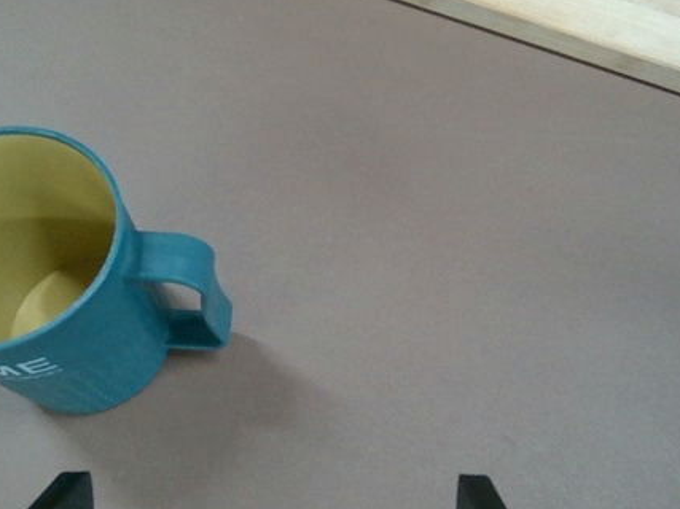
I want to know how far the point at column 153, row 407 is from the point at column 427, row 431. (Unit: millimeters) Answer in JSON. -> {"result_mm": 118}
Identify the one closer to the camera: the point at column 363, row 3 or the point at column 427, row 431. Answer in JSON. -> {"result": "point at column 427, row 431"}
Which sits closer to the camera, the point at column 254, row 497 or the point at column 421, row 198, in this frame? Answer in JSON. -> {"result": "point at column 254, row 497"}
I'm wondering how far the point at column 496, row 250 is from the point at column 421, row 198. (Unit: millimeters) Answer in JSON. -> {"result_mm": 45}
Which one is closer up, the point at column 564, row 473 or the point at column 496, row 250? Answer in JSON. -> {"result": "point at column 564, row 473"}
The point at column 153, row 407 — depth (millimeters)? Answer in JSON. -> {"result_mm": 262}
